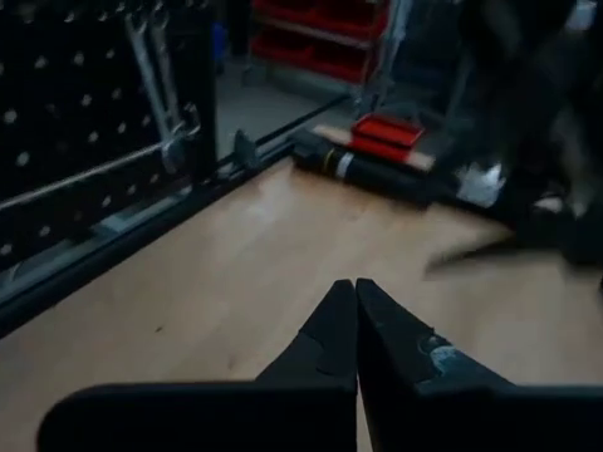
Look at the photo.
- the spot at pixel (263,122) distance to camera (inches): 100.1
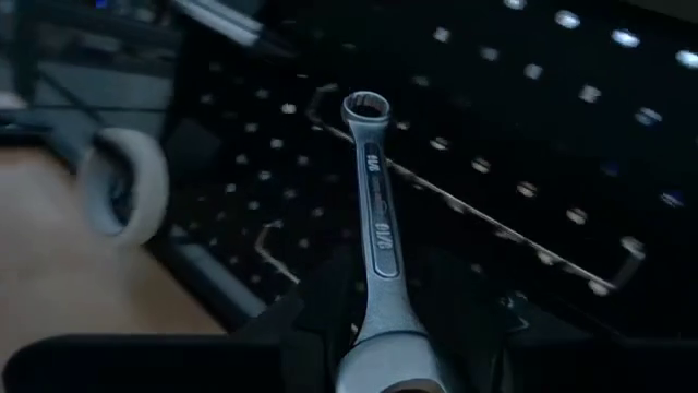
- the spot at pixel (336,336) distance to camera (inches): 3.0
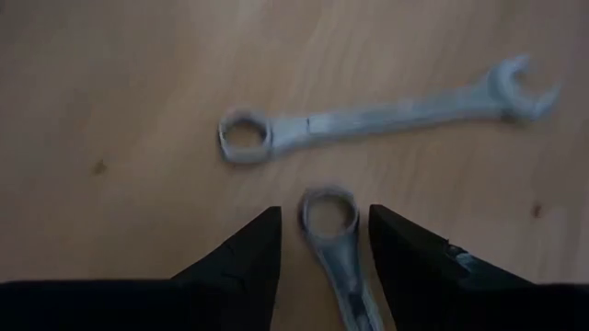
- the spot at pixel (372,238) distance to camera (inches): 3.6
